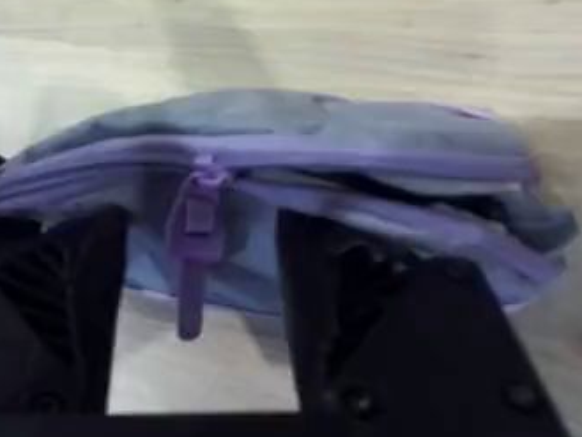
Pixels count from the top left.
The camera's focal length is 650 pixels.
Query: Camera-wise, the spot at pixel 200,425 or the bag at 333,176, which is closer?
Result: spot at pixel 200,425
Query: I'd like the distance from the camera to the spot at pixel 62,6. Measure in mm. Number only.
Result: 329
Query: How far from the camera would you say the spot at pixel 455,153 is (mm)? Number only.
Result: 203
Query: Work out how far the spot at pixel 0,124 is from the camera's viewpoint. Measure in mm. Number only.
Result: 343
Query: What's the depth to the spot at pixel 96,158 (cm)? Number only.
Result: 20.2
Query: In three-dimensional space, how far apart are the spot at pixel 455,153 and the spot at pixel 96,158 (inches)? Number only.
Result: 4.4
